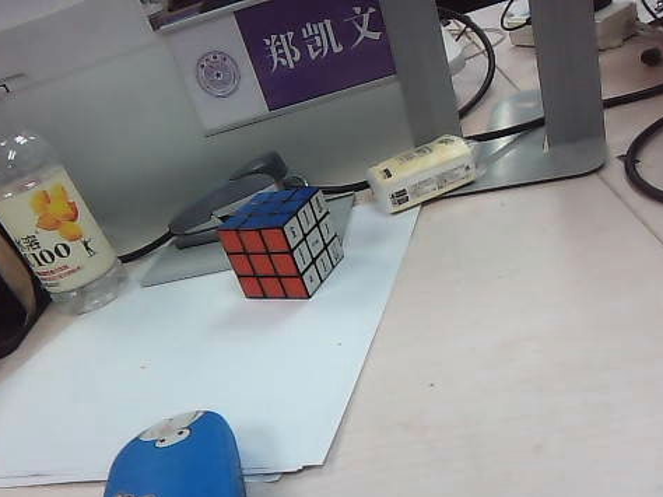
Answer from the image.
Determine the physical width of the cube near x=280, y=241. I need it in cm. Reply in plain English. A grasp on the cube near x=280, y=241 requires a jaw opening of about 7.8 cm.
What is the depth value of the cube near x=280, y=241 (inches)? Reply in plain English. Seen from the camera, the cube near x=280, y=241 lies at a depth of 16.5 in.
